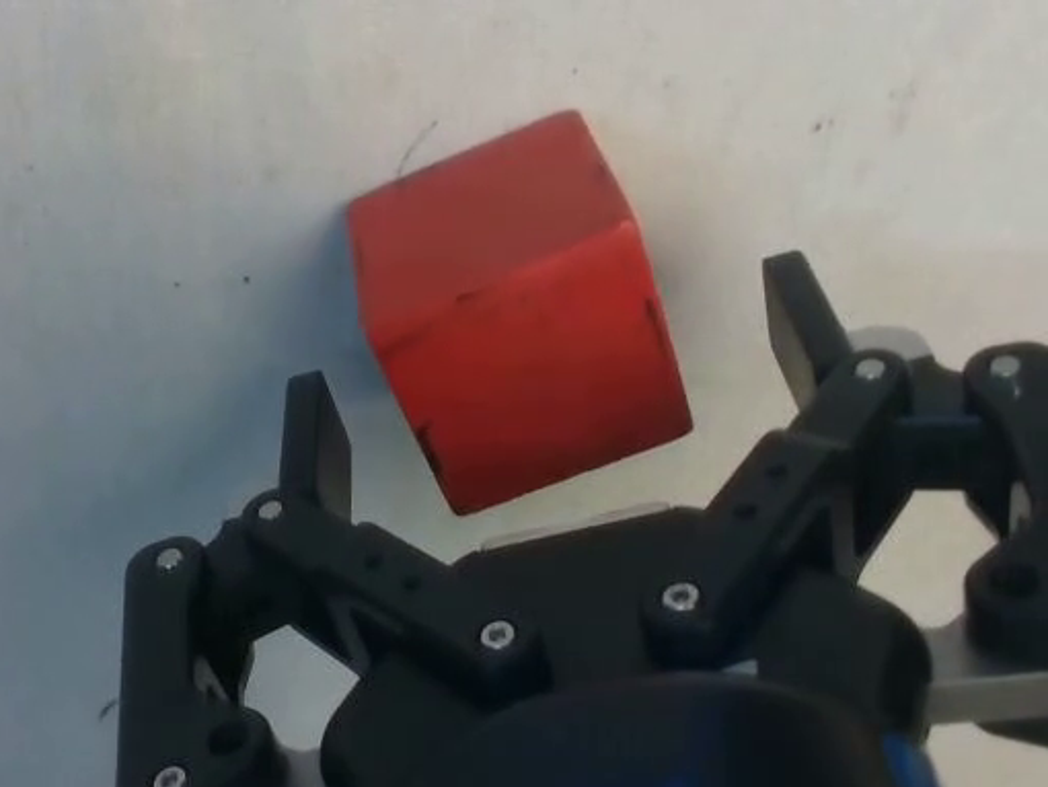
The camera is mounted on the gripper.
[INFO] grip width for the red block: 1.9 inches
[INFO] the red block distance from viewpoint: 8.4 inches
